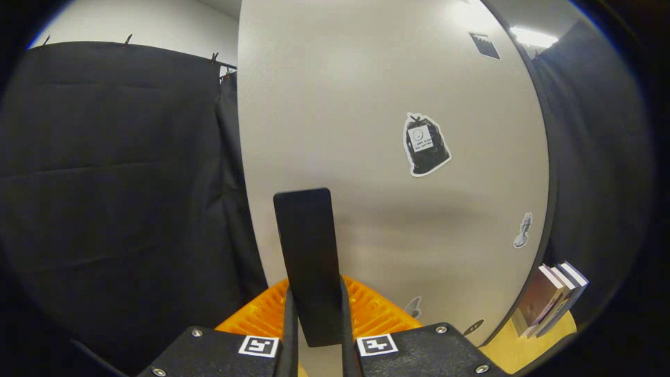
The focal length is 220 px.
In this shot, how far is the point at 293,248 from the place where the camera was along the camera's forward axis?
127 millimetres

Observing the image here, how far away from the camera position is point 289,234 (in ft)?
0.414

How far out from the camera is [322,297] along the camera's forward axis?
13.0 cm

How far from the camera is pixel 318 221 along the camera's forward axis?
12.8 cm

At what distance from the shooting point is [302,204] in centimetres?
12.6

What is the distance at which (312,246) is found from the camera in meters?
0.129

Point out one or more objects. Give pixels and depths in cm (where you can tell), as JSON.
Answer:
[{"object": "white cabinet door", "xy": [357, 98]}, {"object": "black flat bar", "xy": [308, 250], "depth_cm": 12.8}]

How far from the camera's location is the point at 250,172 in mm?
184
